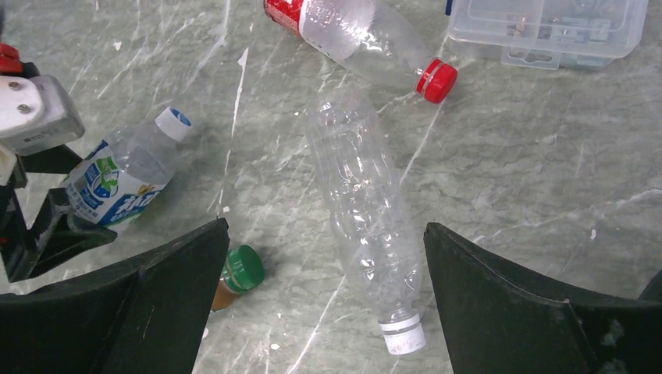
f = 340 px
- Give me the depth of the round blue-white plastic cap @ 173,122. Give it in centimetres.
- 33.2 centimetres
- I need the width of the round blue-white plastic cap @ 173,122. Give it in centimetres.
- 3.1 centimetres
